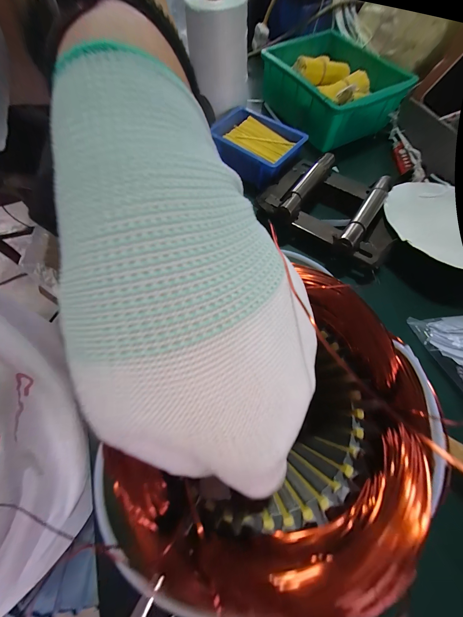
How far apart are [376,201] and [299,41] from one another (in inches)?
17.24

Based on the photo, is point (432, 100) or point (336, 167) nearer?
point (336, 167)

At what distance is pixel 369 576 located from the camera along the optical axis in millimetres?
67

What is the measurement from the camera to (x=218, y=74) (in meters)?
0.31

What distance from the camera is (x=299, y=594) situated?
66mm

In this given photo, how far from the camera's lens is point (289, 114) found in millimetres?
469

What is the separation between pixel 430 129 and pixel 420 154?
0.04 meters

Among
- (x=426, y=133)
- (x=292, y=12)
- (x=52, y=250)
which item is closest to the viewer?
(x=426, y=133)

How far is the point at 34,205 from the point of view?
2.814 ft

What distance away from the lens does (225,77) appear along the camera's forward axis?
329 mm

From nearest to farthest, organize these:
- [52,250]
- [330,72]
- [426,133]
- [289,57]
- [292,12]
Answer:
[426,133] < [330,72] < [289,57] < [292,12] < [52,250]

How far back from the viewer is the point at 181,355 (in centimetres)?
8.4

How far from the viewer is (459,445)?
0.21 m

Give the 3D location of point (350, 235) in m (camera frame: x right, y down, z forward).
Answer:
(0.152, -0.093, 0.279)

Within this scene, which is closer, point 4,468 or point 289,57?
point 4,468

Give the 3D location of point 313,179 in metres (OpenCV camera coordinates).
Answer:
(0.120, -0.190, 0.322)

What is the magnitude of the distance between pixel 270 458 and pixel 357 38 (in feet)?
2.62

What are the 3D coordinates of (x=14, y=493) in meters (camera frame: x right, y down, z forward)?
(-0.197, 0.168, 0.199)

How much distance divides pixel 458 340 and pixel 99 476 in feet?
1.17

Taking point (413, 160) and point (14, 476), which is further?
point (413, 160)

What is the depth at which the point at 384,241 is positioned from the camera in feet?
0.97

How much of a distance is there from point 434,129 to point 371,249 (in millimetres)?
278

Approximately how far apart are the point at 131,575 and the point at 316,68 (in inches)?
25.77
